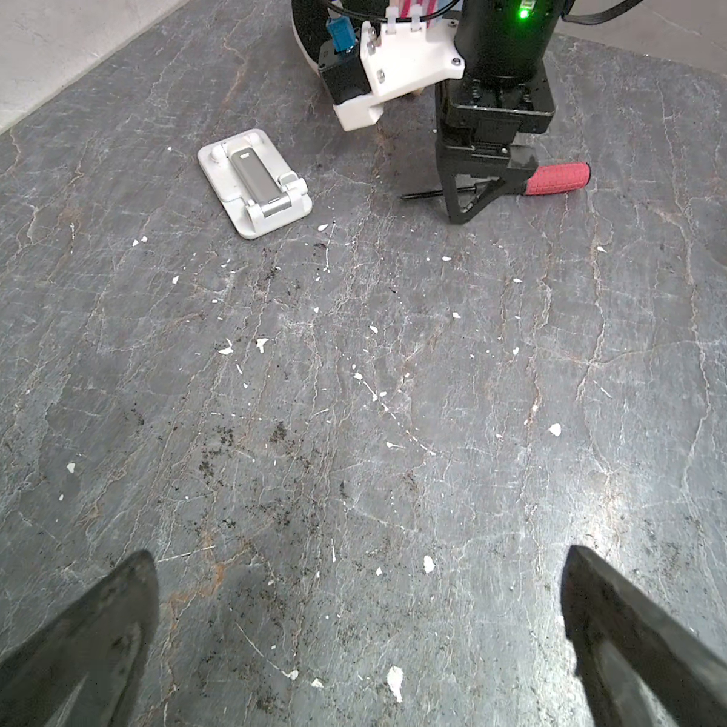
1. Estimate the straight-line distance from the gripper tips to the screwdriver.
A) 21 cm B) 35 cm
B)
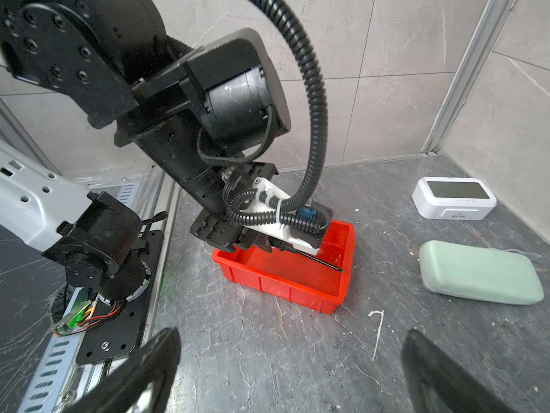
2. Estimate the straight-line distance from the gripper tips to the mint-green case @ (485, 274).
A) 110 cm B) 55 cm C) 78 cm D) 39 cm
D)
